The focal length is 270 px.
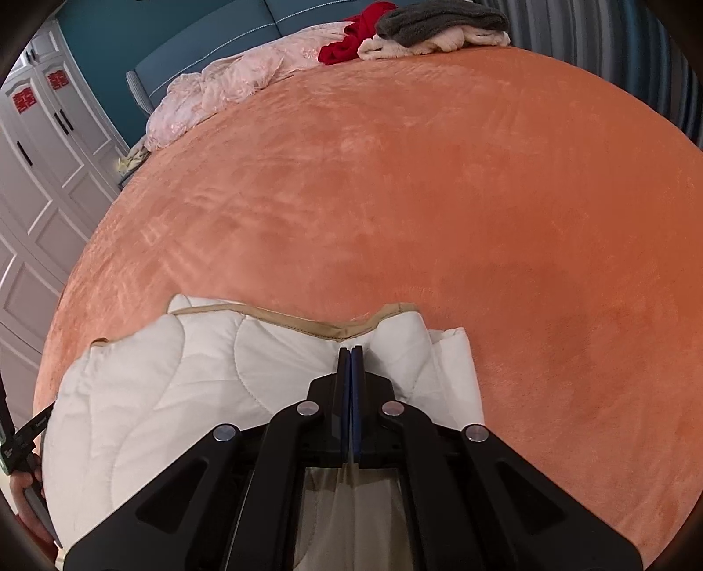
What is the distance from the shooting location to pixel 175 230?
316mm

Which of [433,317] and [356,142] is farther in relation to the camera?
[356,142]

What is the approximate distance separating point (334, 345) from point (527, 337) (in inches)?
4.11

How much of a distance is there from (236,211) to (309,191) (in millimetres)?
94

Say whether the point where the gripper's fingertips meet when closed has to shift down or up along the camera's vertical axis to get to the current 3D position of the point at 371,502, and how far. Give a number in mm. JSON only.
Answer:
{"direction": "down", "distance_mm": 53}

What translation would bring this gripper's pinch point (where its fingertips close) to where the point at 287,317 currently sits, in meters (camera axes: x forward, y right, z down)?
(0.037, -0.041, -0.017)

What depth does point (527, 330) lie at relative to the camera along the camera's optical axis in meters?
0.119

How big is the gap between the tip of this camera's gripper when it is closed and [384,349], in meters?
0.016

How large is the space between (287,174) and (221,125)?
2.030 feet

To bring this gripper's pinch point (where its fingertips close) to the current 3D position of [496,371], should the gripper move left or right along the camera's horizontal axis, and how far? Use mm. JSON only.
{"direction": "right", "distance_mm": 69}

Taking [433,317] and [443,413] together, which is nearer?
[443,413]

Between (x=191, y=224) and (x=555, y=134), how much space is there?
0.464m

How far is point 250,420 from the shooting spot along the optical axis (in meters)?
0.128

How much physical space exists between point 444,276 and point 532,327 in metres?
0.060

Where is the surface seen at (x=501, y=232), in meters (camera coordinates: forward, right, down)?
(0.158, 0.099, -0.035)

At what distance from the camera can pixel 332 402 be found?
0.278ft

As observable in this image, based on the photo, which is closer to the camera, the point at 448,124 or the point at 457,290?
the point at 457,290

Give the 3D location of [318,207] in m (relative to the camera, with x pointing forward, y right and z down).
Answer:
(0.230, -0.029, -0.069)

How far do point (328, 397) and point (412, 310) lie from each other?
72 millimetres

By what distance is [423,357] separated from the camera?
121 mm

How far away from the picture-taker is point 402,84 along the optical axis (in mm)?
398

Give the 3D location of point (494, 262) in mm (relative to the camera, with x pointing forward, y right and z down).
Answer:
(147, 87, -14)

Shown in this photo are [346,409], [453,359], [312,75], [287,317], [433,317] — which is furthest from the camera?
[312,75]

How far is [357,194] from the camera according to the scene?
8.81 inches

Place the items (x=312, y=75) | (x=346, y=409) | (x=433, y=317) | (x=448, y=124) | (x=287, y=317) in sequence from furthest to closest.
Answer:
(x=312, y=75)
(x=448, y=124)
(x=287, y=317)
(x=433, y=317)
(x=346, y=409)

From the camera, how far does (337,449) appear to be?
65 mm

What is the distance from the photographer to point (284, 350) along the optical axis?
0.153 meters
